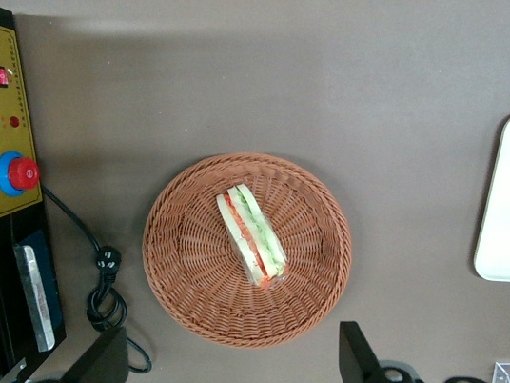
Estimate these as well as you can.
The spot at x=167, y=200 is 54 millimeters above the table.
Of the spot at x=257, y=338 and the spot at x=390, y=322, the spot at x=390, y=322 is lower.
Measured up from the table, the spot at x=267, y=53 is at 0 millimeters.
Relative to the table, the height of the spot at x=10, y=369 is 153 millimeters.
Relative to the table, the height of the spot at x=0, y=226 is 116 millimeters.
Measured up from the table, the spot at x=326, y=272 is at 34 millimeters.
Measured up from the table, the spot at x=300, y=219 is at 15 millimeters.
